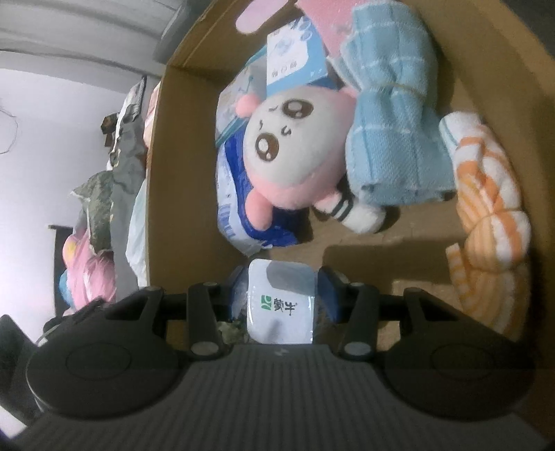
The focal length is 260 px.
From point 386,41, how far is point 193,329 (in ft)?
0.606

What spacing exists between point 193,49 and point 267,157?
239 mm

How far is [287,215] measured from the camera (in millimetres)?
220

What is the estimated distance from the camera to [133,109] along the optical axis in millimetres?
705

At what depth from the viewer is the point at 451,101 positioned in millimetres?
153

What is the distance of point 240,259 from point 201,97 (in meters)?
0.220

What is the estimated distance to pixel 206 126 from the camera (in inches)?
11.84

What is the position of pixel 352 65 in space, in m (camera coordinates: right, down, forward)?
(0.047, -0.103, 0.148)

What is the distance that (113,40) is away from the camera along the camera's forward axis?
1742 millimetres

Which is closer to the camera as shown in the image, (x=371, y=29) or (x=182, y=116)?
(x=371, y=29)

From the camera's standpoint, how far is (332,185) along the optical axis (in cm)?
16.6

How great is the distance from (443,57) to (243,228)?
230mm

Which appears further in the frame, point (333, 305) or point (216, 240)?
point (216, 240)

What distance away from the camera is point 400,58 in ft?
0.421

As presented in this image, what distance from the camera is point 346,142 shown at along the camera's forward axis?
0.496 ft

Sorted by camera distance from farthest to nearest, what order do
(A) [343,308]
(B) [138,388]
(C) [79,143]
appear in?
(C) [79,143]
(A) [343,308]
(B) [138,388]

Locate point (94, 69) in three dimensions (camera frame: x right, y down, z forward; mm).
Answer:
(-2077, -1654, 1923)

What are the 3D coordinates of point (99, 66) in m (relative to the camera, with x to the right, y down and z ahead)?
(-2.006, -1.679, 1.921)

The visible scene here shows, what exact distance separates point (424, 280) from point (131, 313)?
0.177m

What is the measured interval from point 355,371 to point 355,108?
0.489ft

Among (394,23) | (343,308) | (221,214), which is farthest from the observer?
(221,214)

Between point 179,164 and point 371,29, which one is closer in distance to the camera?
point 371,29

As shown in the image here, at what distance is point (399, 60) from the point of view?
0.129 meters
